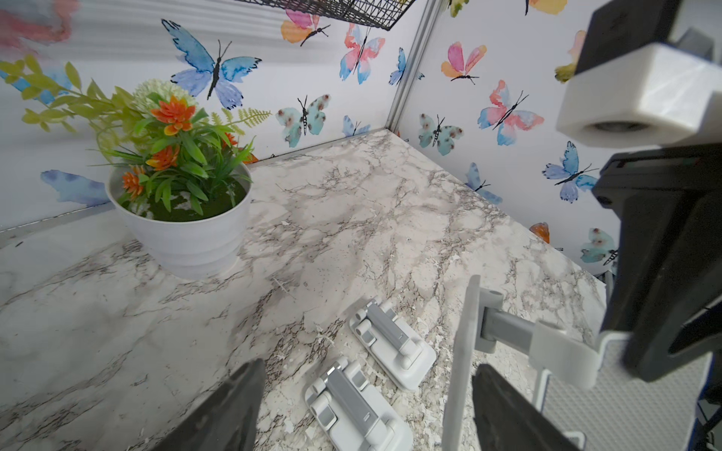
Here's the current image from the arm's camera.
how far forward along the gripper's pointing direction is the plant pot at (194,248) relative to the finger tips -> ~6.5 inches
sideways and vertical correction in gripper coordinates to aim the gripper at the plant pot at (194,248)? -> 7.0 inches left and 1.8 inches down
